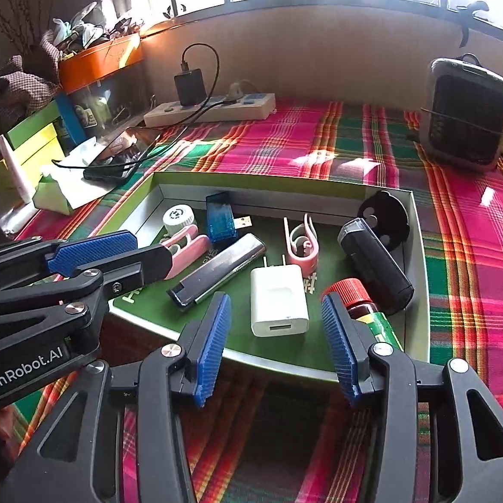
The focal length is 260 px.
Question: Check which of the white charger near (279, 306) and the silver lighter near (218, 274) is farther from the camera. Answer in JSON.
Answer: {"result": "silver lighter"}

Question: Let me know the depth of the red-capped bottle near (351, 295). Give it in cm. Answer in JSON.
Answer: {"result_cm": 13.7}

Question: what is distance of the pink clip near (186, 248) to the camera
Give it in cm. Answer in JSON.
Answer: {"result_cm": 18.9}

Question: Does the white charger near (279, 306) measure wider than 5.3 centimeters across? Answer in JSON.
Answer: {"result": false}

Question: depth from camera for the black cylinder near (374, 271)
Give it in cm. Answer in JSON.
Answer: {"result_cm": 15.1}

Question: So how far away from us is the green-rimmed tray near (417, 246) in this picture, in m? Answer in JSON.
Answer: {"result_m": 0.154}

